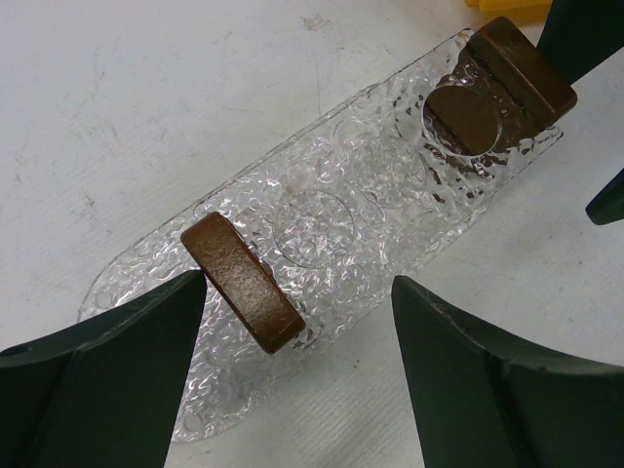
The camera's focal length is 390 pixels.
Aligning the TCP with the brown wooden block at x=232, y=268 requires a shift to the left.
